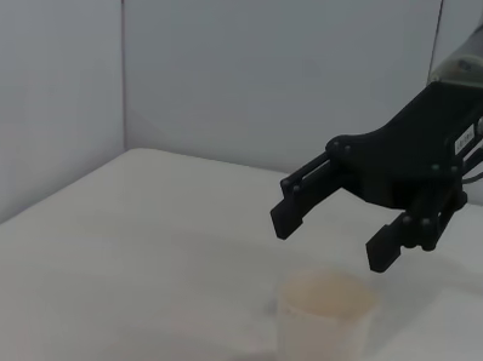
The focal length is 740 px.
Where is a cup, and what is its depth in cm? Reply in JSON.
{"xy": [324, 337], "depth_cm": 47.8}
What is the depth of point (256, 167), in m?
0.989
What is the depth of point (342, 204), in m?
0.892
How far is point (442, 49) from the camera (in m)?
0.867
